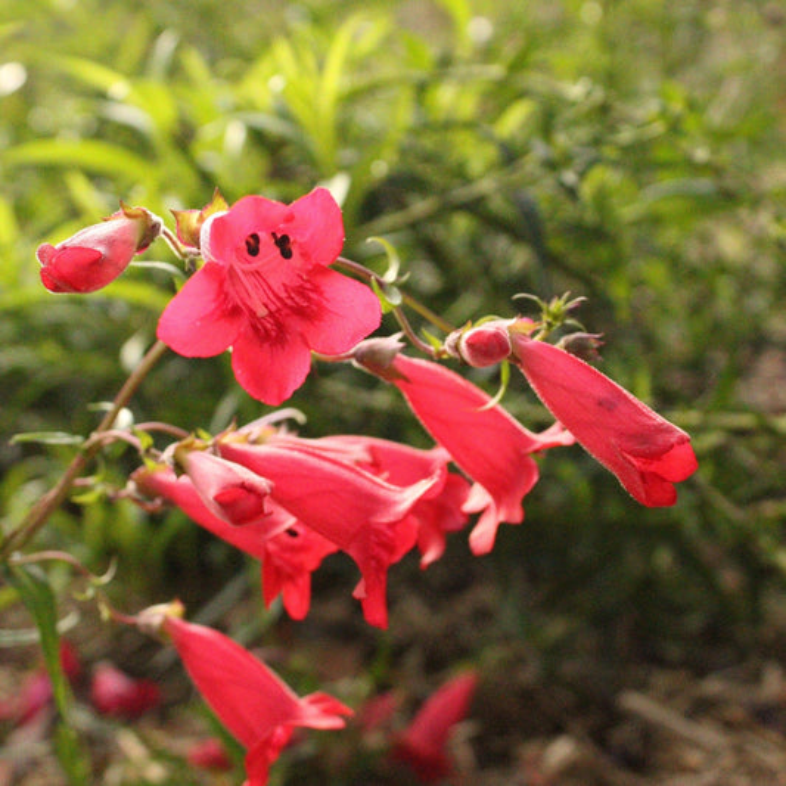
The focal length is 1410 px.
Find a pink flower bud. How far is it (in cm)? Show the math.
Location: (98, 251)
Endpoints: (42, 280), (158, 218)
Span in the image = sqrt((158 - 42)^2 + (280 - 218)^2) = 132 px
True span: about 1.7 cm
Depth = focal length * true span / span in the image = 1410 * 1.7 / 132 = 18.2 cm
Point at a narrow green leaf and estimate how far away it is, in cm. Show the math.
Location: (53, 665)
Endpoints: (30, 565), (80, 783)
Span in the image = sqrt((80 - 30)^2 + (783 - 565)^2) = 224 px
True span: about 3.5 cm
Depth = focal length * true span / span in the image = 1410 * 3.5 / 224 = 22.0 cm
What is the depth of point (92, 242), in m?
0.179
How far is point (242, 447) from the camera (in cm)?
20.2
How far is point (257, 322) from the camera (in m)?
0.187
